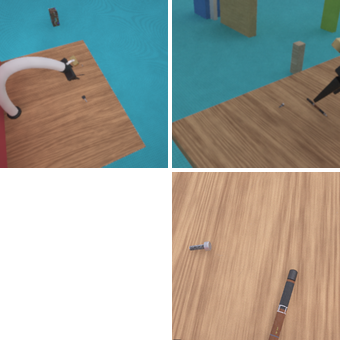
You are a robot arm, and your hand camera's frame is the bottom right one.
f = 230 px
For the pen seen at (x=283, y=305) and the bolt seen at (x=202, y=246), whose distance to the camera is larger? bolt
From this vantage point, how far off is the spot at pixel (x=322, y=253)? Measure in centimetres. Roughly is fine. 21
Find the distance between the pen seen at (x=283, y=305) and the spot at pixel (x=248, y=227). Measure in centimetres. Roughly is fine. 9
